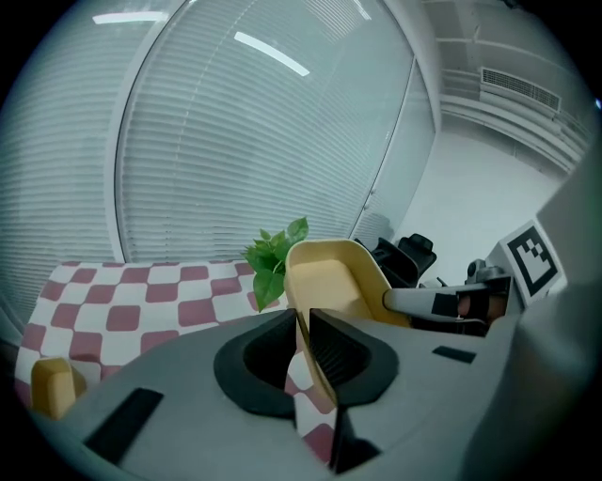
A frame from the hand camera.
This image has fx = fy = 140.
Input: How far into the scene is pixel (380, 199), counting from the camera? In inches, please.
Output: Pixel (380, 199) sits about 35.6 in away.
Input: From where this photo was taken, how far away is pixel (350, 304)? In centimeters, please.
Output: Approximately 15.5 cm.
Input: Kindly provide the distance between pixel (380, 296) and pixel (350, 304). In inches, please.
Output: Looks like 1.5 in.
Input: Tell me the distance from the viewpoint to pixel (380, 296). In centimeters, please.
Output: 14.9 cm.
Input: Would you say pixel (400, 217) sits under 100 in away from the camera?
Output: yes
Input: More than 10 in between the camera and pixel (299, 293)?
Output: no
